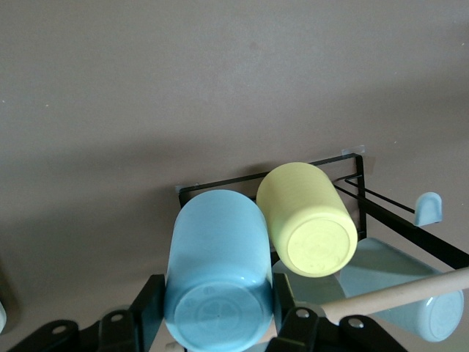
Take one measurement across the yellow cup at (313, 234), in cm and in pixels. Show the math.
True size ~ 9.9 cm
Endpoints: (279, 166), (333, 272)
Apparent size = sqrt((333 - 279)**2 + (272 - 166)**2) = 119 px
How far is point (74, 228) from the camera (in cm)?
33.0
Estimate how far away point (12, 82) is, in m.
0.285
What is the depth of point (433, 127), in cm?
37.4
